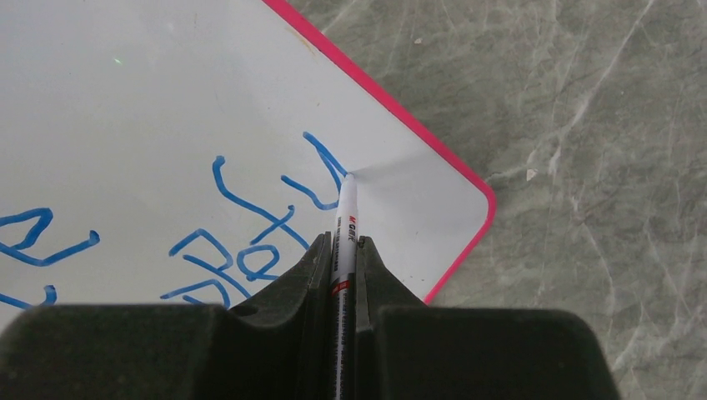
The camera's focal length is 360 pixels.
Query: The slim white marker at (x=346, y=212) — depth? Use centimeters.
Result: It's about 15.0 cm away.
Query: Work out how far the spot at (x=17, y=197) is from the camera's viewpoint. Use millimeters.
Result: About 131 mm from the camera.
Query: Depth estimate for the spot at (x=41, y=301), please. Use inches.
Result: It's 6.0 in away.
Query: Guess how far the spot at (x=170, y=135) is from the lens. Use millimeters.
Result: Somewhere near 142 mm.
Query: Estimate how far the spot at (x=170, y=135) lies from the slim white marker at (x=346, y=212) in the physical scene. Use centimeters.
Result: Around 7.6 cm, point to point.
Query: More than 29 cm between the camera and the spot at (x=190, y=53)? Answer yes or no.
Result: no
